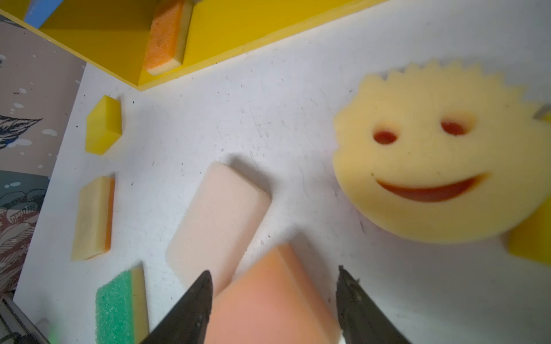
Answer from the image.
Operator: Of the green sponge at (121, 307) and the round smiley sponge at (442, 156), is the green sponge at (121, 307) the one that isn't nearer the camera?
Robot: yes
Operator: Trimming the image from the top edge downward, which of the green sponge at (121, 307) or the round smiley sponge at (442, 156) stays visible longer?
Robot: the green sponge
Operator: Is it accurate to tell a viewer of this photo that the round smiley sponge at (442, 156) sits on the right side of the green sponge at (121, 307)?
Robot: yes
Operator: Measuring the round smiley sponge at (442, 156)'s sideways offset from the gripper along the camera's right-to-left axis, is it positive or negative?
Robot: negative
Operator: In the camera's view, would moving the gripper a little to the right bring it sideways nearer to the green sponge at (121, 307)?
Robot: no
